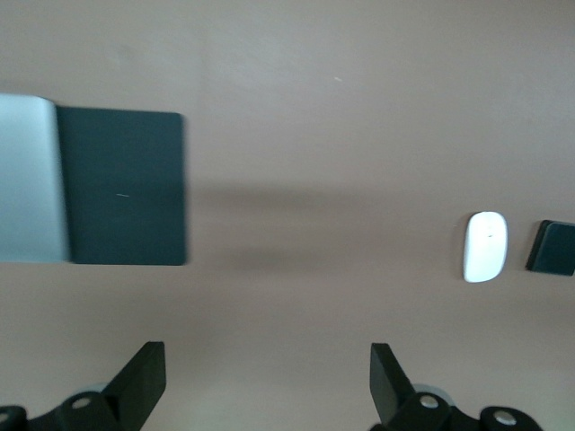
Query: To pick up the mouse seen at (486,238), how wide is it across, in centimeters? A rough figure will do.
Result: I'd say 6 centimeters.
